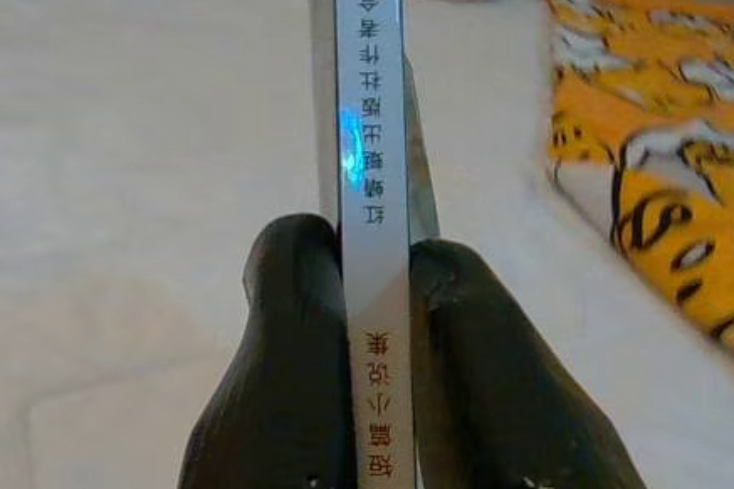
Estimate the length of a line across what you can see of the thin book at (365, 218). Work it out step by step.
Physical size ≈ 1.0 cm
Edges: (331, 220), (409, 216)
Size in pixels = √((409 − 331)² + (220 − 216)²) = 78 px
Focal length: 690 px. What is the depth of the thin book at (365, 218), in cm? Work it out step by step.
Distance from the camera = focal length × physical size ÷ size in pixels = 690 × 1.0 ÷ 78 = 8.8 cm
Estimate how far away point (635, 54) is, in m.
0.78
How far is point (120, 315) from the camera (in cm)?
32.8
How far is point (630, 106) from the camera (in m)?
0.62
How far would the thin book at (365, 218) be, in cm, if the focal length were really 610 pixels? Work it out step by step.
Distance from the camera = focal length × physical size ÷ size in pixels = 610 × 1.0 ÷ 78 = 7.8 cm
